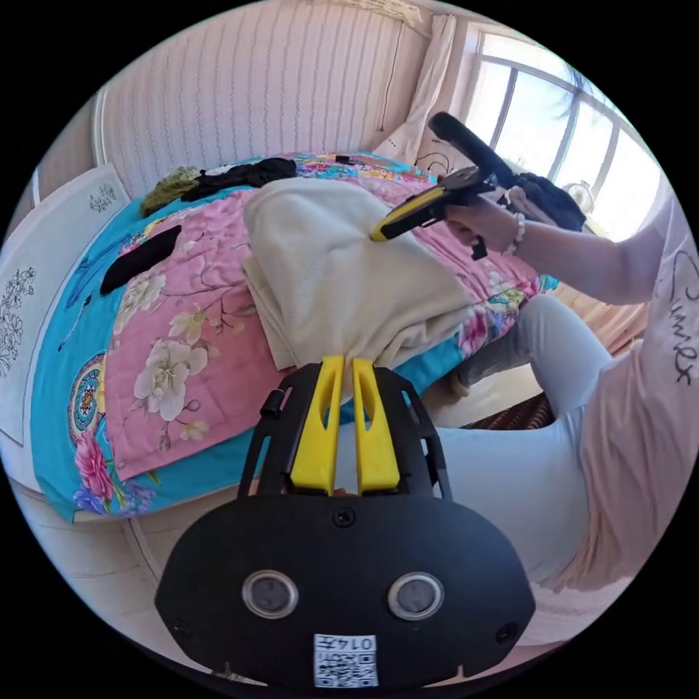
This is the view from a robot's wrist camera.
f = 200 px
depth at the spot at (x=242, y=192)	0.561 m.
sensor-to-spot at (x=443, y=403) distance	0.892 m.
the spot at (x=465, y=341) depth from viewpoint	0.413 m.
